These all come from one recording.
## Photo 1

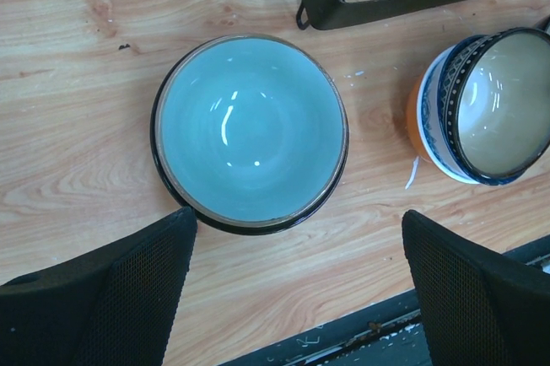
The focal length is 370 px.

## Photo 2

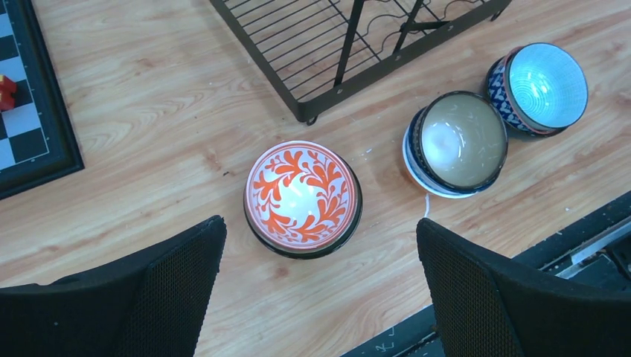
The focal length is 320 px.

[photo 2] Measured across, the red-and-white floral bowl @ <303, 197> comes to 0.126 meters.
